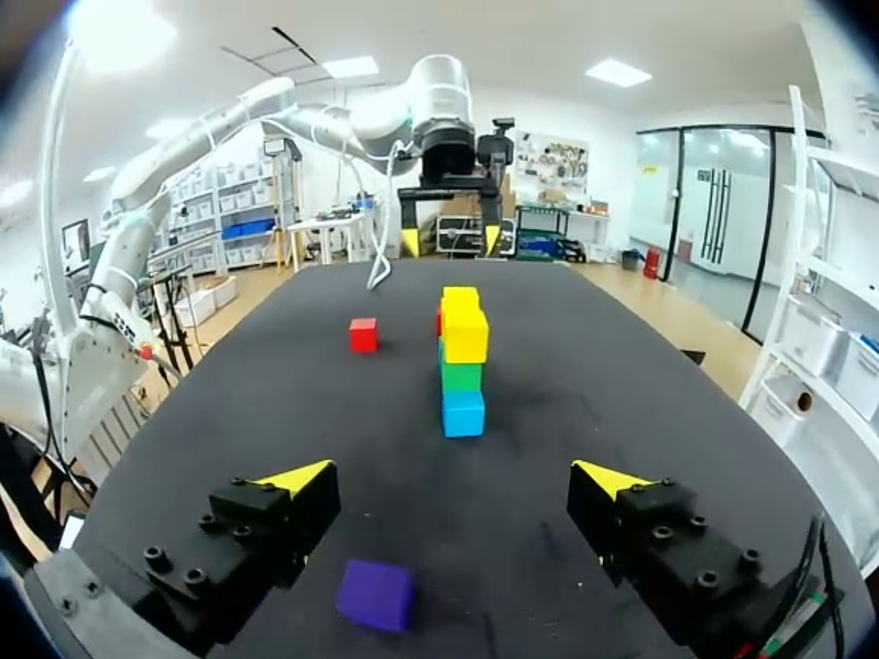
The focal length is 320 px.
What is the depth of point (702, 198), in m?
2.894
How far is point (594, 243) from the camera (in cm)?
460.1
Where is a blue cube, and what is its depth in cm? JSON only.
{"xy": [463, 409], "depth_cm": 23.8}
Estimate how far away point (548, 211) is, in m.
4.167
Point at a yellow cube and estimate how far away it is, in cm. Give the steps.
Location: (463, 325)
Endpoints: (444, 335), (488, 335)
Size in the image = 488 − 444 = 44 px
True size ≈ 3.1 cm
Depth = focal length × true size / size in the image = 320 × 3.1 / 44 = 22.5 cm
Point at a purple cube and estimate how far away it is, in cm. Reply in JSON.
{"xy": [375, 592], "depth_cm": 11.0}
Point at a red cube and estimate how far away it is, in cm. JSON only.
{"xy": [362, 330], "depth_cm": 35.3}
